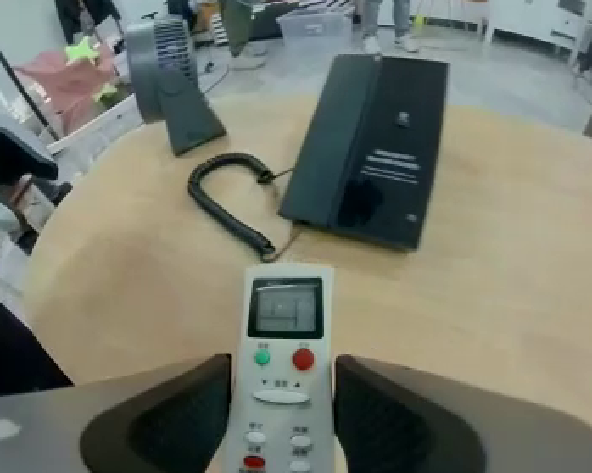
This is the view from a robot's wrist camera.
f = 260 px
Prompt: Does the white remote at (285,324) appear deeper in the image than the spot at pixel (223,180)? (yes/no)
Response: No

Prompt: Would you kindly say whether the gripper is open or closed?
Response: Closed around an object.

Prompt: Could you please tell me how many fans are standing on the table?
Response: One fan.

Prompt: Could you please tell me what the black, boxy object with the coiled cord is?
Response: It appears to be a black desk telephone.

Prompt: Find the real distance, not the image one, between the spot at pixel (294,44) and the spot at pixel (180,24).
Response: Approx. 89.1 inches

